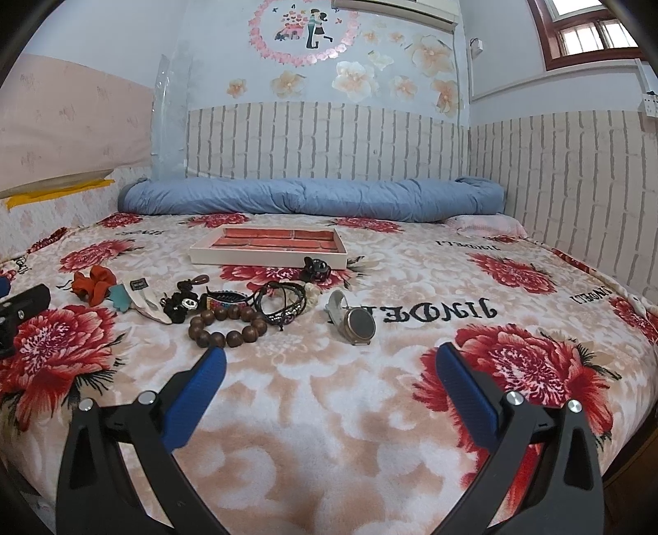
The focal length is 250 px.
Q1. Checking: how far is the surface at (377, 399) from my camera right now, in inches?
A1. I'd say 7.9 in.

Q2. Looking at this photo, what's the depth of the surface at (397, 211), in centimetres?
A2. Approximately 107.2 cm.

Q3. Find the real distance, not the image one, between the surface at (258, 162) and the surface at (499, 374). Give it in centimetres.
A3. It's about 152.6 cm.

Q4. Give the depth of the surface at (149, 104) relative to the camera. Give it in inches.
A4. Close to 40.2 in.

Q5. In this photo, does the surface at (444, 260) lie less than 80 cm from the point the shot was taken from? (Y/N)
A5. Y

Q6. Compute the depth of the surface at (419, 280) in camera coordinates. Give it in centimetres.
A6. Maybe 47.5 cm.

